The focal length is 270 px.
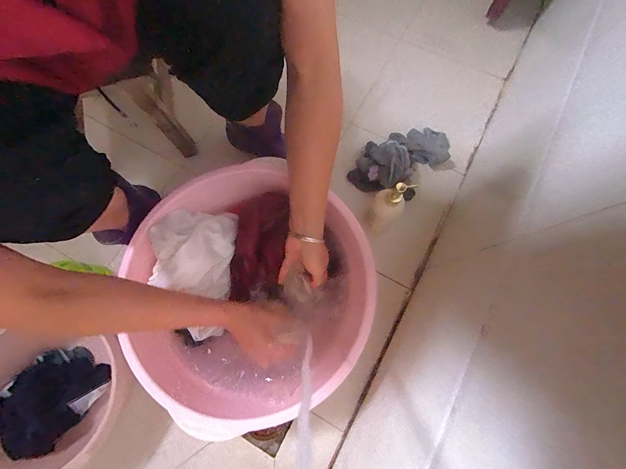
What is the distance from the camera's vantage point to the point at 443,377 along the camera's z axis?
30.2cm

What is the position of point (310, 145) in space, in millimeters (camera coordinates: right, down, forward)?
(-3, -115, 344)

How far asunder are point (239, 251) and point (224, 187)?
0.12 meters

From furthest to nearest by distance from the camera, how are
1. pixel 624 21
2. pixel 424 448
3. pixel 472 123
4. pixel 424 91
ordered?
pixel 424 91 > pixel 472 123 > pixel 624 21 > pixel 424 448

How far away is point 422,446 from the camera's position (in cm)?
27.2

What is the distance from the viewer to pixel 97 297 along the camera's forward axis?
1.004ft

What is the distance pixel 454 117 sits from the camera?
0.74 m

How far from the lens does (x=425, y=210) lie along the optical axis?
602mm

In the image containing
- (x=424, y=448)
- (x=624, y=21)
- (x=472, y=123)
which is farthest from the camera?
(x=472, y=123)

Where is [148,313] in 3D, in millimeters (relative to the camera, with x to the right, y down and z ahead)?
(-204, 98, 332)

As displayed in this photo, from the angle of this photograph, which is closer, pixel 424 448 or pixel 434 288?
pixel 424 448

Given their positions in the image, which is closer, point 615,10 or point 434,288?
point 615,10

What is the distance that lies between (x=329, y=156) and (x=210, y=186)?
0.23 meters

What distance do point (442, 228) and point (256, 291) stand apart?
1.342ft

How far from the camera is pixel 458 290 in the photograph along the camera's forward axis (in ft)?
1.65

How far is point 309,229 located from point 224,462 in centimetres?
46.9

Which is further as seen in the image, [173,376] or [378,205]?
[378,205]

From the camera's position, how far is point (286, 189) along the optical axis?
0.49 meters

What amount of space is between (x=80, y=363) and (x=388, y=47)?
102.3 centimetres

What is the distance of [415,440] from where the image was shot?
290mm

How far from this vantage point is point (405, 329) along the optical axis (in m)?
0.52

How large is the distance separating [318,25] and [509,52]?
73.6 centimetres

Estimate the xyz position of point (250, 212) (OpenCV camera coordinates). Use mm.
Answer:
(-117, -41, 503)
